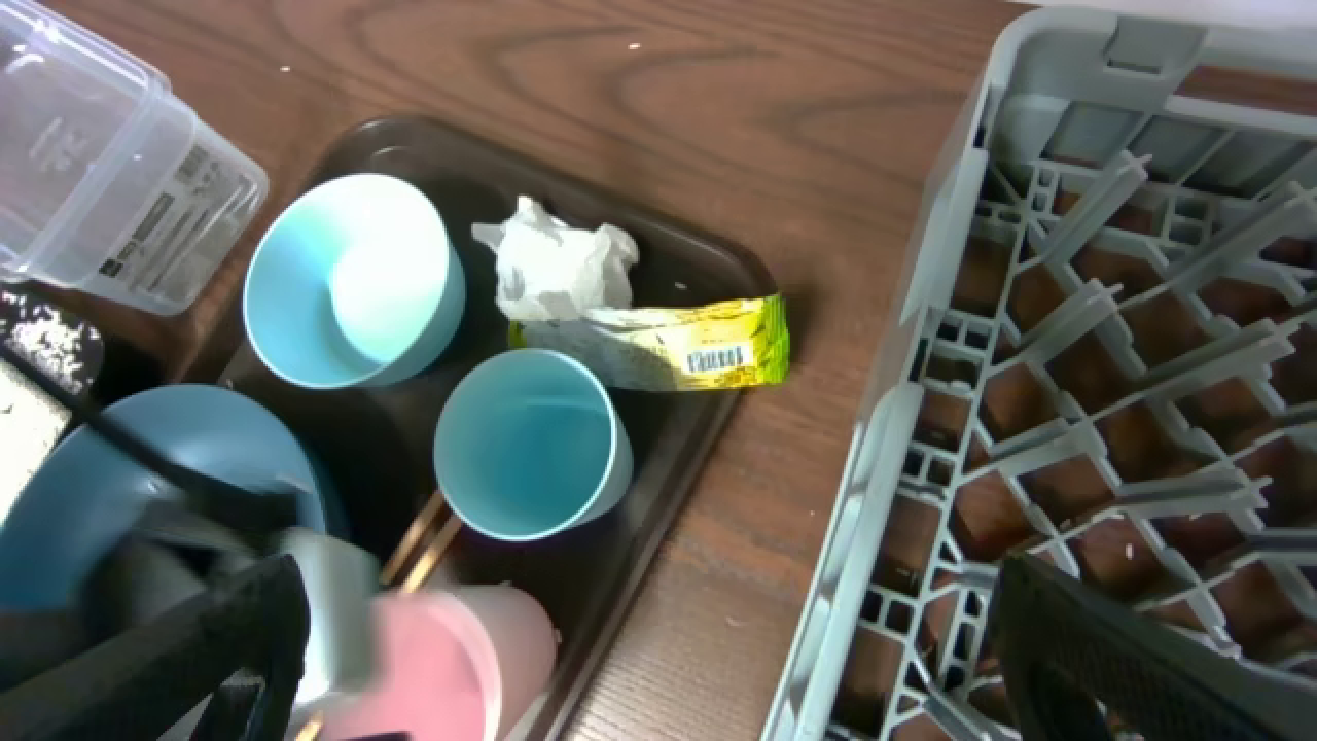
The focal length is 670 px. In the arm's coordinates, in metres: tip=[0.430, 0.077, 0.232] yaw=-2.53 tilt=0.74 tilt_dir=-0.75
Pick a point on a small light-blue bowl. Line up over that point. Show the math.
Small light-blue bowl: pixel (354, 297)
Where the gripper would land: (747, 583)
Error right in the picture: about -0.226 m
Error up in the picture: about 0.161 m
Picture right, in the arm's axes = (cos(yaw), sin(yaw)) = (cos(-2.53), sin(-2.53)) = (-0.819, -0.574)
Picture up, in the arm's axes = (-sin(yaw), cos(yaw)) = (0.574, -0.819)
Move = error right * picture right + error up * picture up = -0.226 * (-0.819, -0.574) + 0.161 * (0.574, -0.819) = (0.278, -0.002) m
Goal = tip + move = (0.430, 0.077) + (0.278, -0.002) = (0.708, 0.075) m
Length of the move = sqrt(0.278^2 + (-0.002)^2) = 0.278 m
Lined up to begin with (within 0.02 m)? 0.278 >= 0.02, so no
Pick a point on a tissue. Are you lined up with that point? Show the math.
Tissue: pixel (564, 264)
Where the gripper would land: (747, 583)
Error right in the picture: about -0.087 m
Error up in the picture: about 0.159 m
Picture right, in the arm's axes = (cos(yaw), sin(yaw)) = (cos(-2.53), sin(-2.53)) = (-0.819, -0.574)
Picture up, in the arm's axes = (-sin(yaw), cos(yaw)) = (0.574, -0.819)
Move = error right * picture right + error up * picture up = -0.087 * (-0.819, -0.574) + 0.159 * (0.574, -0.819) = (0.163, -0.080) m
Goal = tip + move = (0.430, 0.077) + (0.163, -0.080) = (0.593, -0.003) m
Length of the move = sqrt(0.163^2 + (-0.080)^2) = 0.182 m
Lined up (within 0.02 m)? 0.182 >= 0.02, so no
